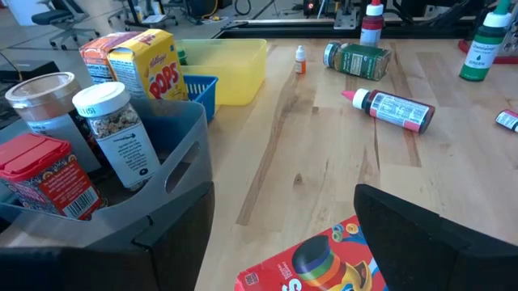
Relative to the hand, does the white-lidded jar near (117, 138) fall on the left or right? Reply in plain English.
Should be left.
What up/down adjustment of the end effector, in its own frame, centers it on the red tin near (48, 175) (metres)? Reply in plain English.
The up/down move of the end effector in its own frame that lines it up with the red tin near (48, 175) is 0.036 metres down.
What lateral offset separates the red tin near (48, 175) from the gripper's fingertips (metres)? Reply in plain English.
0.181 metres left to line up with the red tin near (48, 175).
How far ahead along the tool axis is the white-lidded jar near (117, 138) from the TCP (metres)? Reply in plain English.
Something like 0.131 metres.
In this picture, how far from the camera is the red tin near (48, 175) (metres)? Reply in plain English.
Close to 0.208 metres.
